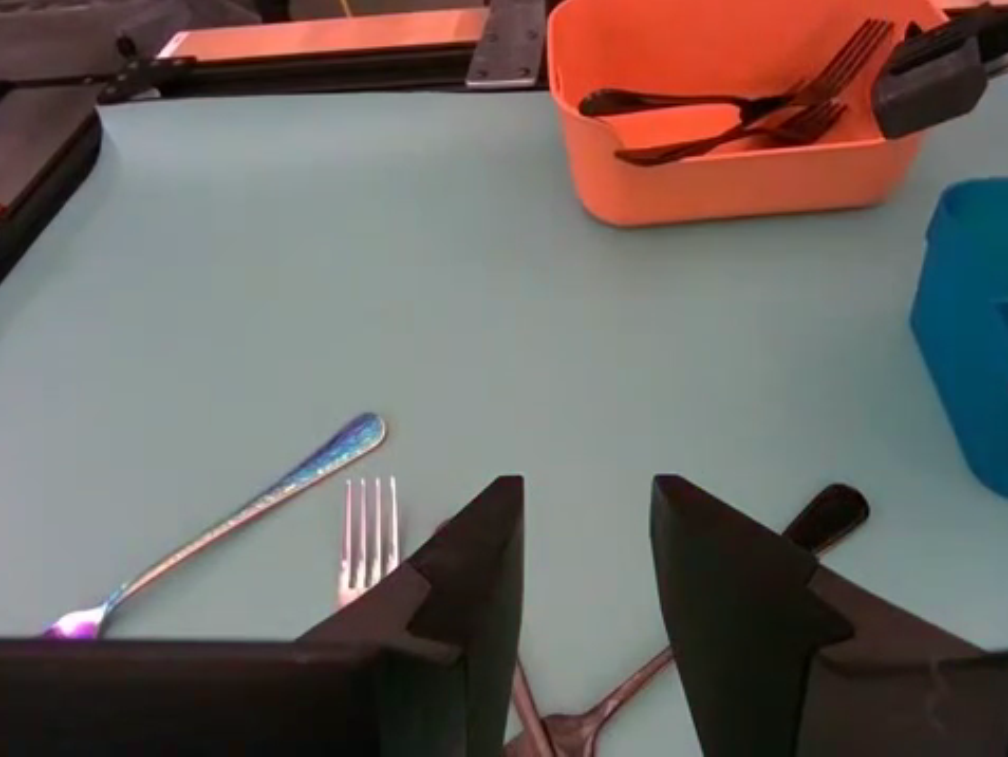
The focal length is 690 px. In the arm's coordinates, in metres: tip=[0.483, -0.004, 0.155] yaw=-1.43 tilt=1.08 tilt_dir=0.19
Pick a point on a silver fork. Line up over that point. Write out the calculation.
Silver fork: at (368, 531)
Where the gripper would land: (600, 753)
Offset right in the image ≈ -0.090 m
Offset up in the image ≈ 0.085 m
Image right, in the arm's axes = (cos(yaw), sin(yaw)) = (cos(-1.43), sin(-1.43)) = (0.140, -0.990)
Image up, in the arm's axes = (-sin(yaw), cos(yaw)) = (0.990, 0.140)
Move = offset right × image right + offset up × image up = -0.090 × (0.140, -0.990) + 0.085 × (0.990, 0.140) = (0.072, 0.101) m
Target = tip + move = (0.483, -0.004) + (0.072, 0.101) = (0.555, 0.097) m
Distance to move = √(0.072² + 0.101²) = 0.124 m
Lined up already (within 0.02 m)? 0.124 ≥ 0.02, so no
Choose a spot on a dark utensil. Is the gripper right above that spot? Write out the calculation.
Dark utensil: at (833, 514)
Where the gripper would land: (600, 753)
Offset right in the image ≈ 0.098 m
Offset up in the image ≈ 0.080 m
Image right, in the arm's axes = (cos(yaw), sin(yaw)) = (cos(-1.43), sin(-1.43)) = (0.140, -0.990)
Image up, in the arm's axes = (-sin(yaw), cos(yaw)) = (0.990, 0.140)
Move = offset right × image right + offset up × image up = 0.098 × (0.140, -0.990) + 0.080 × (0.990, 0.140) = (0.093, -0.086) m
Target = tip + move = (0.483, -0.004) + (0.093, -0.086) = (0.576, -0.090) m
Distance to move = √(0.093² + (-0.086)²) = 0.127 m
Lined up (within 0.02 m)? 0.127 ≥ 0.02, so no
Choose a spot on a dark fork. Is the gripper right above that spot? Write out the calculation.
Dark fork: at (814, 121)
Where the gripper would land: (600, 753)
Offset right in the image ≈ 0.160 m
Offset up in the image ≈ 0.341 m
Image right, in the arm's axes = (cos(yaw), sin(yaw)) = (cos(-1.43), sin(-1.43)) = (0.140, -0.990)
Image up, in the arm's axes = (-sin(yaw), cos(yaw)) = (0.990, 0.140)
Move = offset right × image right + offset up × image up = 0.160 × (0.140, -0.990) + 0.341 × (0.990, 0.140) = (0.360, -0.111) m
Target = tip + move = (0.483, -0.004) + (0.360, -0.111) = (0.843, -0.115) m
Distance to move = √(0.360² + (-0.111)²) = 0.377 m
Lined up (within 0.02 m)? 0.377 ≥ 0.02, so no
